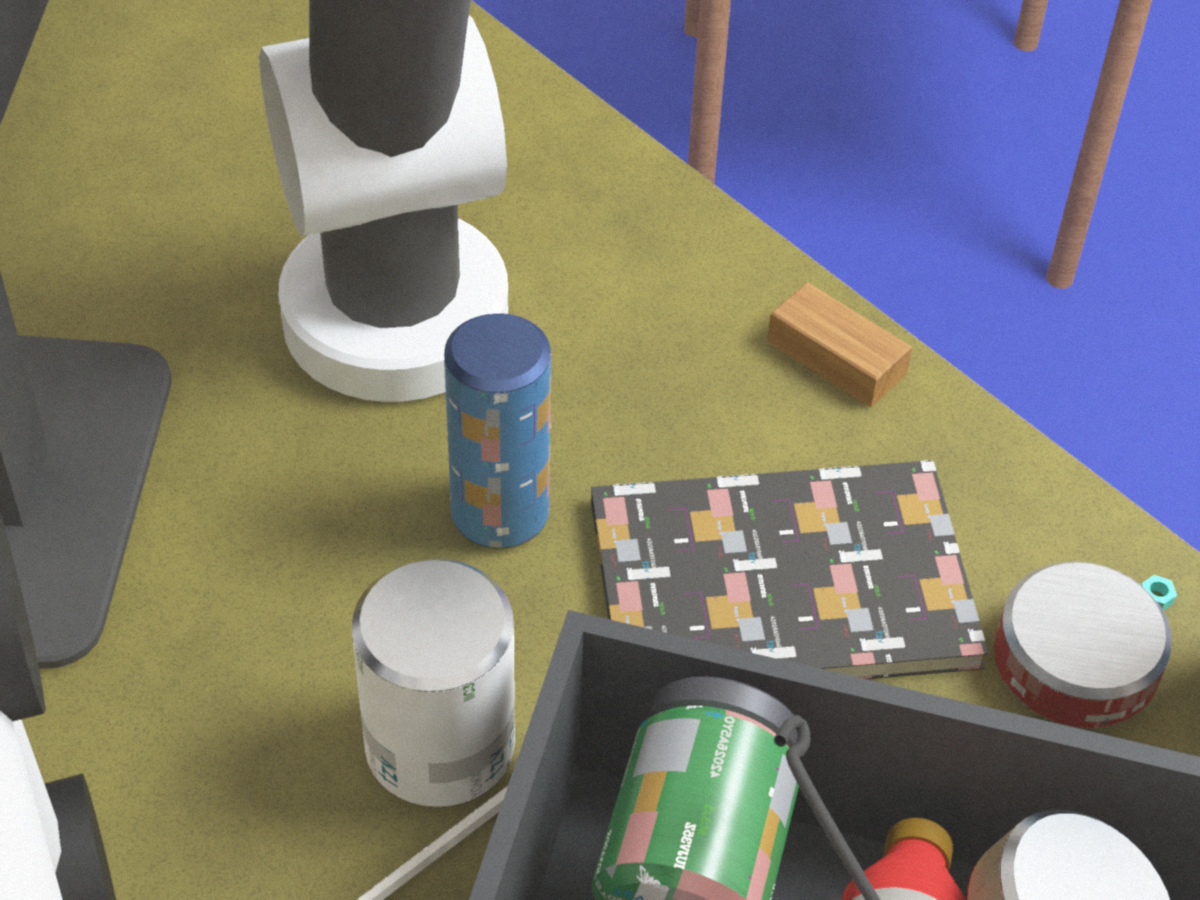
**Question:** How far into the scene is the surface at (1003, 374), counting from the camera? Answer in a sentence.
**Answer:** The surface at (1003, 374) appears at a camera distance of 210.2 cm.

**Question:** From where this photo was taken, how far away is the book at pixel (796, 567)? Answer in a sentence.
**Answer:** In this image, the depth of the book at pixel (796, 567) is roughly 110.9 cm.

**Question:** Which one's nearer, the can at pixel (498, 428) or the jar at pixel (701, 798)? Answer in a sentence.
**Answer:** Comparing the can at pixel (498, 428) and the jar at pixel (701, 798), the smaller distance from the camera belongs to the jar.

